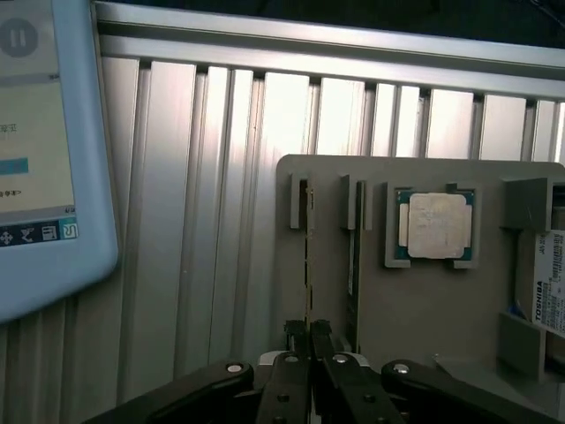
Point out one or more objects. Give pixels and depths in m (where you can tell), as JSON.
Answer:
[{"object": "silver processor chip", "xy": [437, 225], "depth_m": 0.231}, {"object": "ram", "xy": [309, 256]}, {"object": "hard drive", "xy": [549, 283], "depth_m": 0.211}, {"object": "grey holder plate", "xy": [424, 309], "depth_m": 0.246}]

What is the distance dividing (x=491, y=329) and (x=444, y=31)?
108.5 cm

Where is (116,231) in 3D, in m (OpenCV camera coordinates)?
(-0.104, 0.010, 0.217)

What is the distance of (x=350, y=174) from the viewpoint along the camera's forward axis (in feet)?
0.73

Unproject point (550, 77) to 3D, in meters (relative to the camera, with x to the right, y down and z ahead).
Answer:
(0.198, -0.102, 0.253)

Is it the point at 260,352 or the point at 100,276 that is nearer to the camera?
the point at 100,276

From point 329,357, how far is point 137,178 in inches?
7.55

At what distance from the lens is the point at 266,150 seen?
24.6 centimetres

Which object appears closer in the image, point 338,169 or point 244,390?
point 244,390

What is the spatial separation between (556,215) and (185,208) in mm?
237

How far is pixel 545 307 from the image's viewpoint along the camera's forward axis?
0.703ft

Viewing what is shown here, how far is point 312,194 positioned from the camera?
0.752 feet

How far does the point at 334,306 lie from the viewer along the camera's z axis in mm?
243

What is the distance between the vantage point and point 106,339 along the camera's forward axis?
0.24m

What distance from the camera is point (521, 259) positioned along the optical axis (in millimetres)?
236

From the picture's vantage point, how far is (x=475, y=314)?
0.811 feet

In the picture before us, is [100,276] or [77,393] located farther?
[77,393]

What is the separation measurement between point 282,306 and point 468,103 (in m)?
0.20
